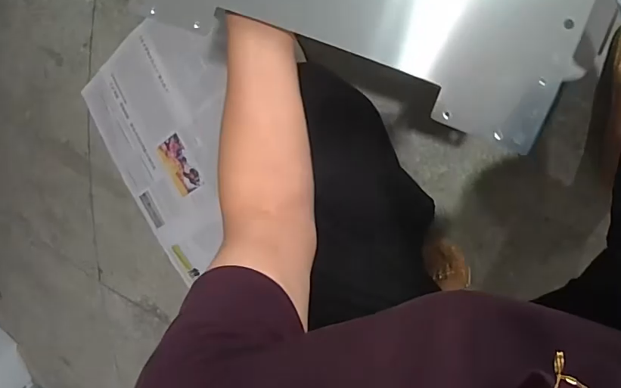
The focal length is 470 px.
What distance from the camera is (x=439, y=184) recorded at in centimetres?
70.1

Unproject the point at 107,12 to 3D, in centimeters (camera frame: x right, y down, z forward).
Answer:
(-45.3, -37.5, 88.5)

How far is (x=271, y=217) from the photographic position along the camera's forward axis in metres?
0.382

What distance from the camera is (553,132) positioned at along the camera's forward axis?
58.8 centimetres

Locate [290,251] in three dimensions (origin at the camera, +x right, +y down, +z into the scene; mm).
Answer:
(-17, 46, 374)

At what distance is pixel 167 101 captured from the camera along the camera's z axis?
0.880 m

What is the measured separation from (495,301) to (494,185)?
44.8 cm

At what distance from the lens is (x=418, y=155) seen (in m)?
0.699

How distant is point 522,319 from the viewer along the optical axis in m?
0.229

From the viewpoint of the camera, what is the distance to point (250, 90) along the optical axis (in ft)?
1.302

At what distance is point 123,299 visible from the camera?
47.33 inches

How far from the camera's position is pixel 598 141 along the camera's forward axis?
0.547 metres

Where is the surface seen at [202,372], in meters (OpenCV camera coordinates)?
(-0.058, 0.092, 0.225)
